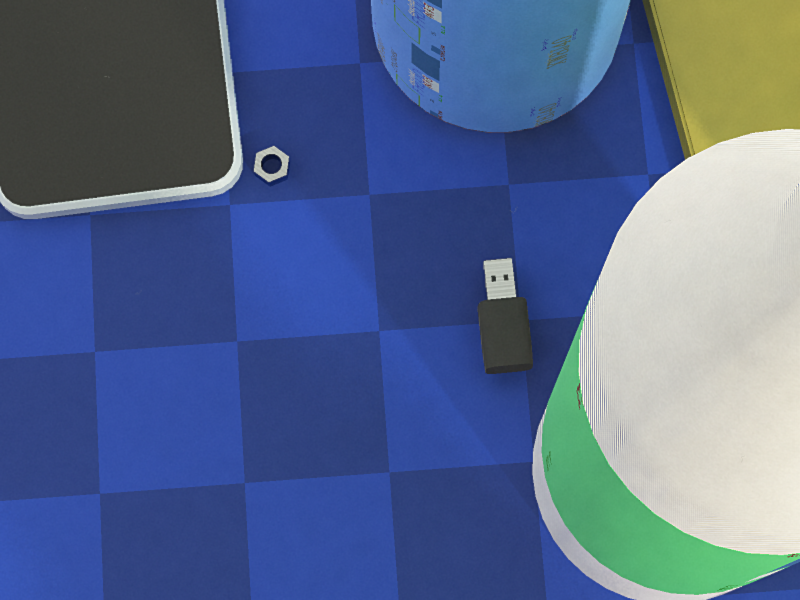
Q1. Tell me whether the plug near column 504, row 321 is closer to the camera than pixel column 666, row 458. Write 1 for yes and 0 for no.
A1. 0

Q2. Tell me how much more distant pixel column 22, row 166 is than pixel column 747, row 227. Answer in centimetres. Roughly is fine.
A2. 24 centimetres

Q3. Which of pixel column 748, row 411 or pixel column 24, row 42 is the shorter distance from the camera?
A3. pixel column 748, row 411

